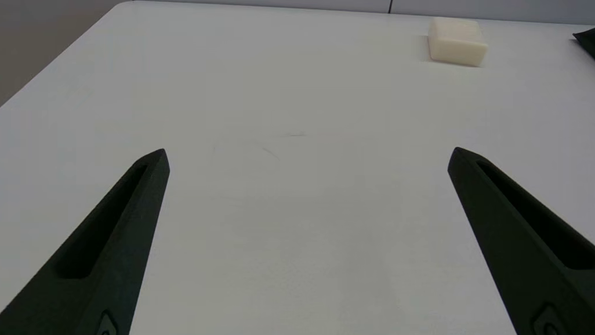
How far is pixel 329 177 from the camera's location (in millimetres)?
293

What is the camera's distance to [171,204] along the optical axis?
262 mm

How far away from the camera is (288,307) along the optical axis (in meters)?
0.208

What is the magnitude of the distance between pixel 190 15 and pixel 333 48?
0.729 ft

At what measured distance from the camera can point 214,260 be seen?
0.229m

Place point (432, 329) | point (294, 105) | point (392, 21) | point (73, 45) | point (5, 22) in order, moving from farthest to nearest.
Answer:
point (5, 22) > point (392, 21) > point (73, 45) > point (294, 105) > point (432, 329)

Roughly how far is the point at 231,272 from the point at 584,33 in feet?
1.886

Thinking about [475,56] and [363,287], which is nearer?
[363,287]

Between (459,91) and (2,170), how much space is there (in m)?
0.432

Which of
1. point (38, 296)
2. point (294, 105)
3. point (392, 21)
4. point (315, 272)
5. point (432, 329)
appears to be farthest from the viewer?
point (392, 21)

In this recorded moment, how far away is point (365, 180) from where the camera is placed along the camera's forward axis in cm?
29.3

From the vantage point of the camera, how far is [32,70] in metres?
0.663

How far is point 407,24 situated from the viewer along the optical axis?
56.1 centimetres

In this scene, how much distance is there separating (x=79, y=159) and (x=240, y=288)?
179 millimetres

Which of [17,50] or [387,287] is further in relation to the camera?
[17,50]

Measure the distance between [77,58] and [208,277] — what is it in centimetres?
34.4

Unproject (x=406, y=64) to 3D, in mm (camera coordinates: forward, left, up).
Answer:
(456, -131, 123)

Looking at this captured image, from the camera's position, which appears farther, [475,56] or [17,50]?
[17,50]

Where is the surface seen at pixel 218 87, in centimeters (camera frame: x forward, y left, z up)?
(38.9, 8.3, 8.2)

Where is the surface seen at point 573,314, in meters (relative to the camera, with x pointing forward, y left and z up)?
(0.071, -0.052, -0.028)

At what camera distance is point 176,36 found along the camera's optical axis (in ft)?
1.594

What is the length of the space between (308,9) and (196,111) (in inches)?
12.63

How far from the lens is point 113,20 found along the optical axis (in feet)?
1.699
